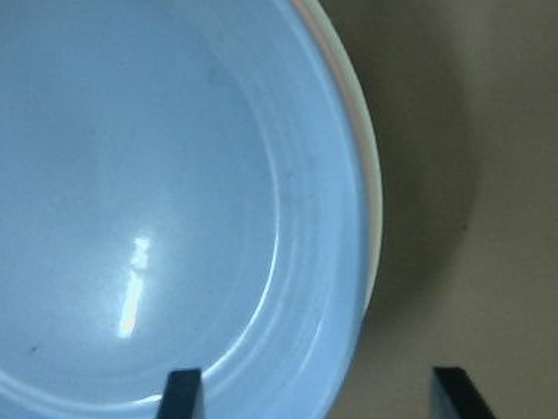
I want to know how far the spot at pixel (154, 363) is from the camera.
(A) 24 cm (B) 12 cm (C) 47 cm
A
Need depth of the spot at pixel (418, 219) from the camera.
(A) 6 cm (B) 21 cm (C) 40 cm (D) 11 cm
B
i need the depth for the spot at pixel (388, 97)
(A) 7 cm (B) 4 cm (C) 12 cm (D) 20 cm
D
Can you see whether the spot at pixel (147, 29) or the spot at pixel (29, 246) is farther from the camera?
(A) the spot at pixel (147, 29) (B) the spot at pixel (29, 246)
B
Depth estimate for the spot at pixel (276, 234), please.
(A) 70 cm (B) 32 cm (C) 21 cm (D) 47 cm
C
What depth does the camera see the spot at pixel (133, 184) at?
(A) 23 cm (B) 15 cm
A
